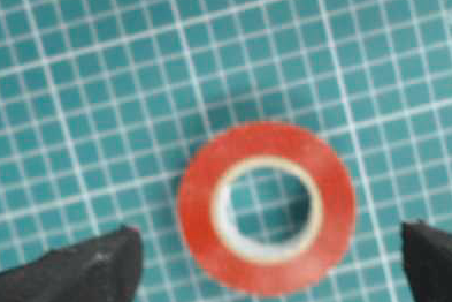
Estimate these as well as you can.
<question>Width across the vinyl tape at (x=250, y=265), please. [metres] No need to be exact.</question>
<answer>The vinyl tape at (x=250, y=265): about 0.06 metres.</answer>
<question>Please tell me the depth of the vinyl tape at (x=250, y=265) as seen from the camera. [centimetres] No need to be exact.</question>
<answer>26 centimetres from the camera.</answer>
